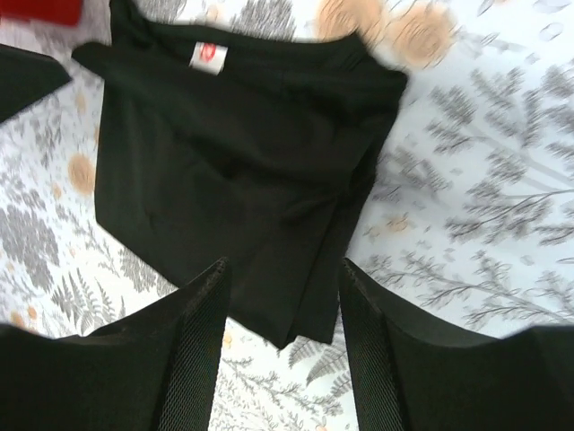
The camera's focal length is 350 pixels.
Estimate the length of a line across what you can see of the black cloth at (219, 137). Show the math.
Real size ≈ 18.7 cm
Edge pixels: (177, 284), (249, 37)
Size in pixels = sqrt((249 - 177)^2 + (284 - 37)^2) = 257 px
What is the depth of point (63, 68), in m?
0.190
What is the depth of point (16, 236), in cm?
43.7
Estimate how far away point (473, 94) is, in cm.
17.6
